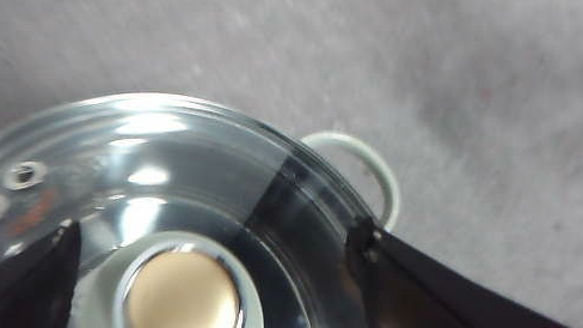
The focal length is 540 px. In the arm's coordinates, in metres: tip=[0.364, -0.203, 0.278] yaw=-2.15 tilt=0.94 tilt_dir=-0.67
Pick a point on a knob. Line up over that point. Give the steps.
Knob: pixel (180, 313)
Spot straight below the gripper: (192, 308)
Offset right in the image ≈ -0.004 m
Offset up in the image ≈ -0.001 m
Image right, in the arm's axes = (cos(yaw), sin(yaw)) = (cos(-2.15), sin(-2.15)) = (-0.547, -0.837)
Image up, in the arm's axes = (-sin(yaw), cos(yaw)) = (0.837, -0.547)
Move = offset right × image right + offset up × image up = -0.004 × (-0.547, -0.837) + (-0.001) × (0.837, -0.547) = (0.001, 0.004) m
Goal = tip + move = (0.364, -0.203) + (0.001, 0.004) = (0.365, -0.199) m
Length of the move = √(0.001² + 0.004²) = 0.004 m
Lined up before moving (within 0.02 m)? 0.004 < 0.02, so yes
